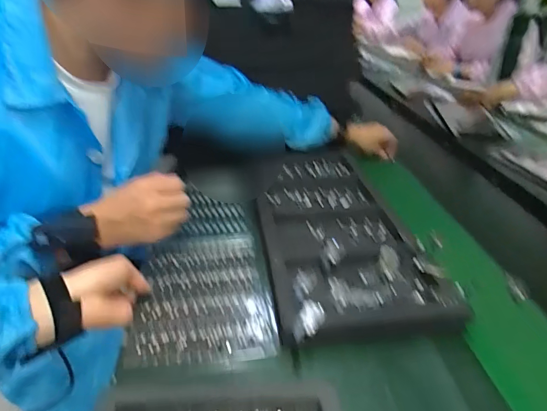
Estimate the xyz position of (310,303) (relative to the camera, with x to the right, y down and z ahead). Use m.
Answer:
(0.043, 0.114, 0.455)

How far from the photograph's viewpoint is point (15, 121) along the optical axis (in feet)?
1.405

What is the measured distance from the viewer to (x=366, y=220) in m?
0.658

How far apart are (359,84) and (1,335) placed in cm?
156.1

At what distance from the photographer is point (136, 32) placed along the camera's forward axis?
0.528 m

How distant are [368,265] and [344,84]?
61.4 centimetres

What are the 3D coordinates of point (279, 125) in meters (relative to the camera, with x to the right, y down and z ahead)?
(0.013, -0.167, 0.807)

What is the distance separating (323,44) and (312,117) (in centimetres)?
19.7

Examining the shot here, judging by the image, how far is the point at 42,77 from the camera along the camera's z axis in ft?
1.464

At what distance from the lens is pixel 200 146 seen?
78.5cm

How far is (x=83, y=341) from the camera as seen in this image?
21.99 inches

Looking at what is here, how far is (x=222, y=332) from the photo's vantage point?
45.5 centimetres

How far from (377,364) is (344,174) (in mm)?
458

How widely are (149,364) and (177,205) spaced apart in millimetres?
198

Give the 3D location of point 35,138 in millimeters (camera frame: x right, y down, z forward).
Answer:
(-285, -81, 454)

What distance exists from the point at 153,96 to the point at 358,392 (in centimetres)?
52.3

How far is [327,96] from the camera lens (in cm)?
104.2

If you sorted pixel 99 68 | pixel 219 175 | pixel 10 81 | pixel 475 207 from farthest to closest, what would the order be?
pixel 475 207
pixel 219 175
pixel 99 68
pixel 10 81

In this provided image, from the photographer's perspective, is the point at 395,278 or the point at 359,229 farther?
the point at 359,229

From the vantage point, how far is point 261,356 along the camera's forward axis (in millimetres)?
422

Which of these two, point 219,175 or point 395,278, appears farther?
point 219,175

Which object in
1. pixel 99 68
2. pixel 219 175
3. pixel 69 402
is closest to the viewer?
pixel 99 68

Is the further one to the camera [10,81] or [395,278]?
[395,278]
